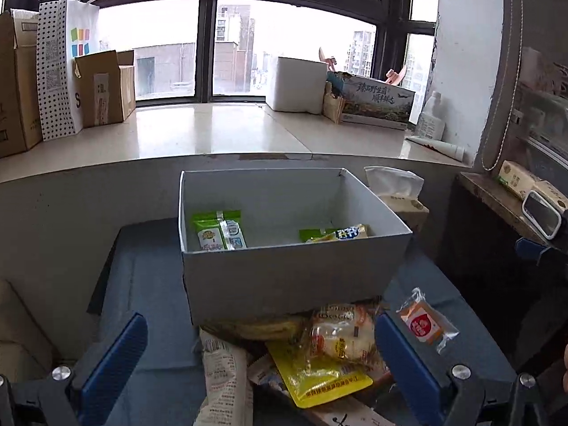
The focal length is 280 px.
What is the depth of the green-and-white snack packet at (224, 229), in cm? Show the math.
Real size ≈ 6.7 cm
Endpoints: (197, 233), (240, 228)
Apparent size = √((240 - 197)² + (233 - 228)²) = 43 px
Depth = focal length · real size / apparent size = 280 · 6.7 / 43 = 43.6 cm
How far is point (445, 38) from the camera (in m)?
0.590
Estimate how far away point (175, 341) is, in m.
0.309
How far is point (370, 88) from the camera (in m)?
0.738
